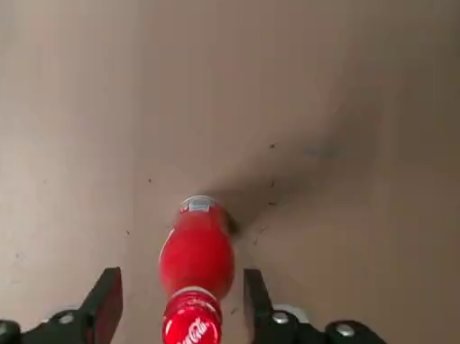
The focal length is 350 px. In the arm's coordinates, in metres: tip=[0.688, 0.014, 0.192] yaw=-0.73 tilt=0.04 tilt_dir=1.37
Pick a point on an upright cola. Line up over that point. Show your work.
Upright cola: pixel (195, 253)
Where the gripper would land: (192, 233)
Offset right in the picture ≈ 0.002 m
Offset up in the picture ≈ -0.007 m
Picture right, in the arm's axes = (cos(yaw), sin(yaw)) = (cos(-0.73), sin(-0.73)) = (0.745, -0.667)
Picture up, in the arm's axes = (-sin(yaw), cos(yaw)) = (0.667, 0.745)
Move = offset right · picture right + offset up · picture up = 0.002 · (0.745, -0.667) + (-0.007) · (0.667, 0.745) = (-0.003, -0.007) m
Target = tip + move = (0.688, 0.014) + (-0.003, -0.007) = (0.685, 0.007) m
Distance to move = √((-0.003)² + (-0.007)²) = 0.008 m
Lined up already (within 0.02 m)? 0.008 < 0.02, so yes
